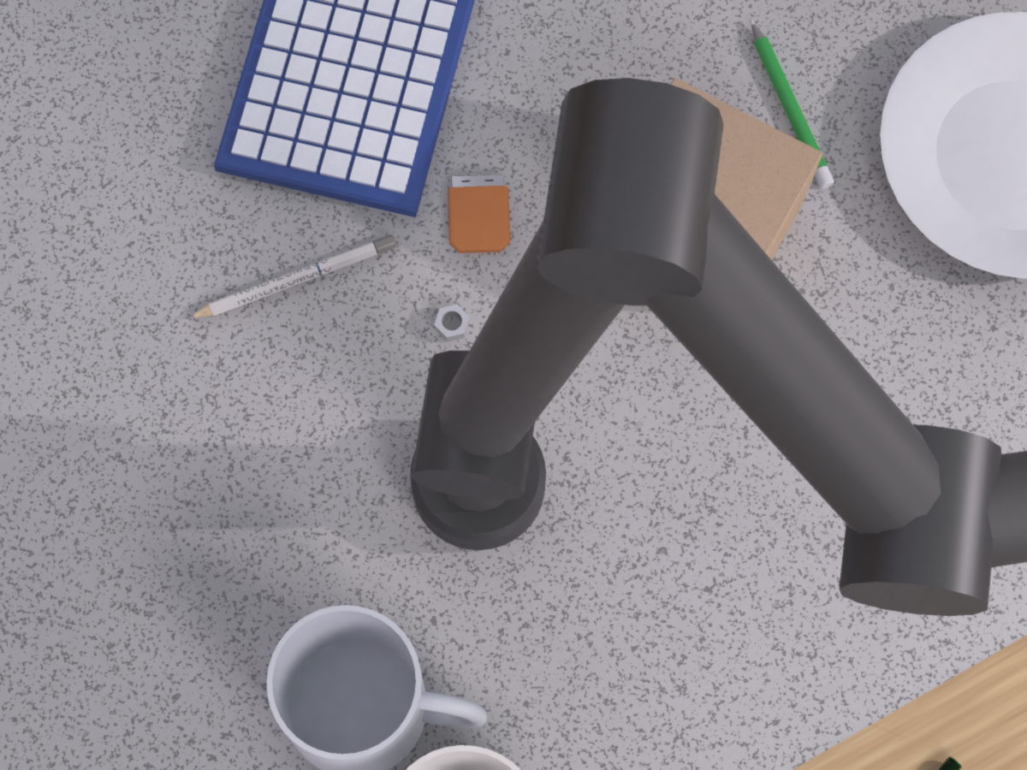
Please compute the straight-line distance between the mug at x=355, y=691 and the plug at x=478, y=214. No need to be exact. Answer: about 0.3 m
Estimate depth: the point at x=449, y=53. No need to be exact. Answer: about 1.4 m
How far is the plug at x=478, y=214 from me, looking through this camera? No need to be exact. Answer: about 1.3 m
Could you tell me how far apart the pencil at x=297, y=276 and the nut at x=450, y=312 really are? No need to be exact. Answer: about 0.1 m
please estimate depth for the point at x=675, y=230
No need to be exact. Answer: about 0.8 m
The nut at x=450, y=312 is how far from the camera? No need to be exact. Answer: about 1.3 m
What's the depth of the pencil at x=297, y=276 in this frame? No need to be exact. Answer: about 1.3 m
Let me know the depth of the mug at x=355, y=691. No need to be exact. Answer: about 1.3 m
